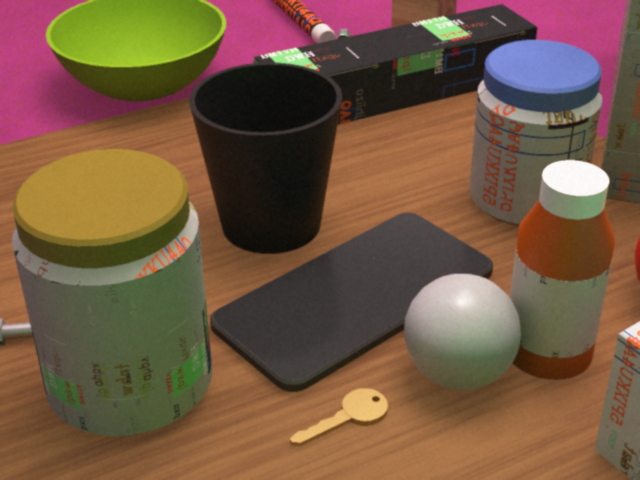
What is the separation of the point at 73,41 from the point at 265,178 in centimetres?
29.0

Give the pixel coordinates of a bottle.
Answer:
(562, 271)

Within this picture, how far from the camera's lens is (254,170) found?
568 millimetres

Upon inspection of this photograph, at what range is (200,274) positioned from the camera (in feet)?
1.571

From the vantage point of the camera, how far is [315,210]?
1.993 feet

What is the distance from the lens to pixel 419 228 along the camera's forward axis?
61.8cm

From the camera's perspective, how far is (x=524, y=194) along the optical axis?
0.612m

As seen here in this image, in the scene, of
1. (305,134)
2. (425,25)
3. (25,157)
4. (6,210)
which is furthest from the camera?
(425,25)

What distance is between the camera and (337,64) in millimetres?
718

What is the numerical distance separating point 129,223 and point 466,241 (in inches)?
9.78

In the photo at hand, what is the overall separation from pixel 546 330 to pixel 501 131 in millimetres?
139

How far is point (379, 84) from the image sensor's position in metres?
0.731

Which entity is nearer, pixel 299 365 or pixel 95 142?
pixel 299 365

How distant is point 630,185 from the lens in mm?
646

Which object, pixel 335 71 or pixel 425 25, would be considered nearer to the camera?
pixel 335 71

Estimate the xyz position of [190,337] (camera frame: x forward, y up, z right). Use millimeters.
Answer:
(481, -45, -60)

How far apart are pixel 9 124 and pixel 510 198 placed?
0.360 m

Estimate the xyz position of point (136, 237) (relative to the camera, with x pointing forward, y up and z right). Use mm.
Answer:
(433, 1, -76)

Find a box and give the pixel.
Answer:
[410,60]
